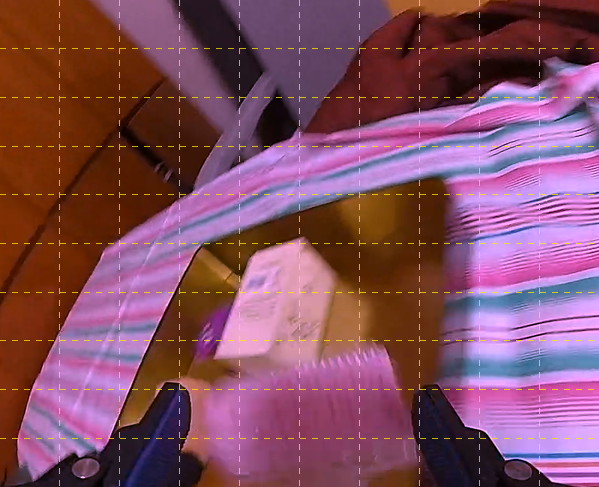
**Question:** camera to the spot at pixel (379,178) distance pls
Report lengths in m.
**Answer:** 0.386 m

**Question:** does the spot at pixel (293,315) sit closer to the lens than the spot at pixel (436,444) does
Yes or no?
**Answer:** No

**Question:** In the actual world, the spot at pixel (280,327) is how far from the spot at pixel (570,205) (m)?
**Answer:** 0.222 m

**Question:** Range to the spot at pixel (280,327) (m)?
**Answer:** 0.262 m

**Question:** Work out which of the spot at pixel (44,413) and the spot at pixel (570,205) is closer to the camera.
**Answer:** The spot at pixel (570,205)

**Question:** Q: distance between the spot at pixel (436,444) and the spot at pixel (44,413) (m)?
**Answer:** 0.730 m

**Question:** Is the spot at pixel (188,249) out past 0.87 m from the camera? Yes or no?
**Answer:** No

